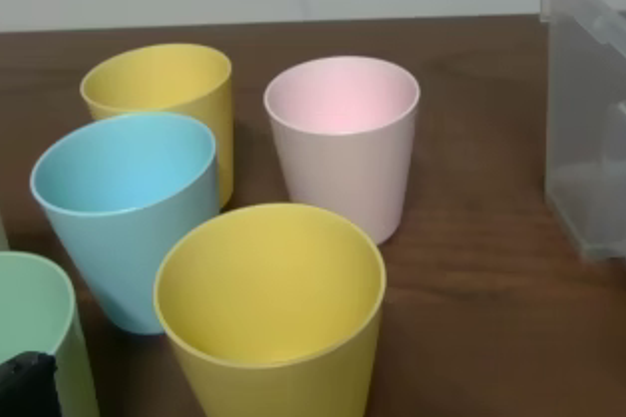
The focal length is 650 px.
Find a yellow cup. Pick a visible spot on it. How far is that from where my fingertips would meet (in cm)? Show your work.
Where the fingertips would meet: at (348, 382), depth ≈ 9.5 cm
Yellow cup: at (274, 274), depth ≈ 25.2 cm
Forward = object depth - fingertip depth = 25.2 - 9.5 = 15.7 cm
Right of the fingertips ≈ -3.1 cm
Down from the fingertips ≈ 1.3 cm
Distance = √(forward² + right² + down²) = √(15.7² + (-3.1)² + 1.3²) = 16.1 cm
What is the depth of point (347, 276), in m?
0.237
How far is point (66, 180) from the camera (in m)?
0.290
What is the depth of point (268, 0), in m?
0.583
